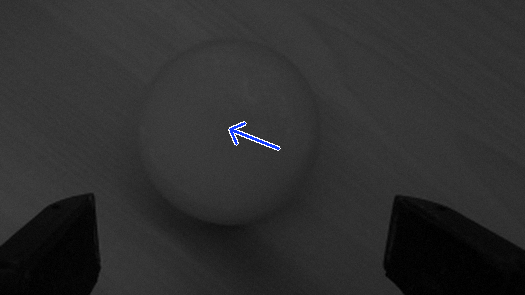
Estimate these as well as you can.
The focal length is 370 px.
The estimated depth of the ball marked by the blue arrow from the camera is 12.1 centimeters.
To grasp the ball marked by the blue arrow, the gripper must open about 6.1 centimeters.
